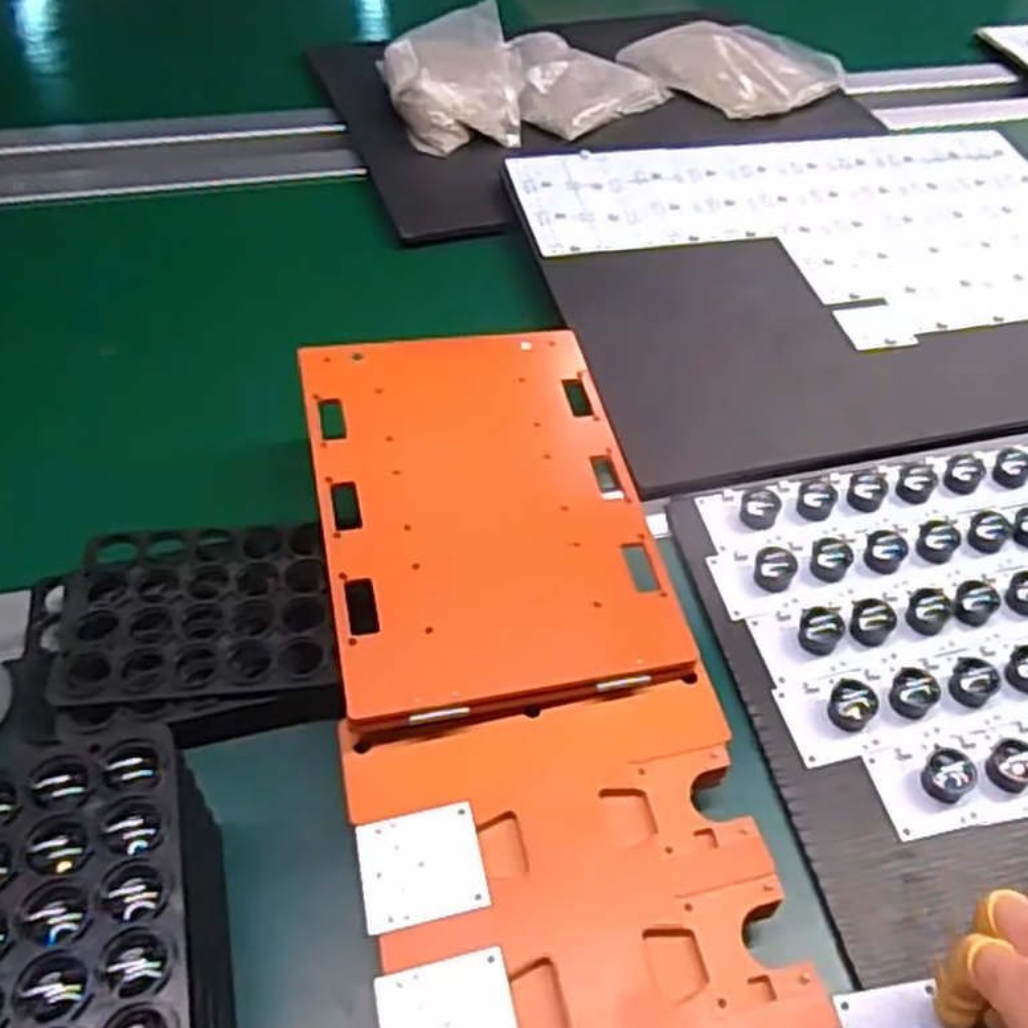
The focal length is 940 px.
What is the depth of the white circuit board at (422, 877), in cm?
37.9
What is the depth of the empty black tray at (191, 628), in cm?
45.6
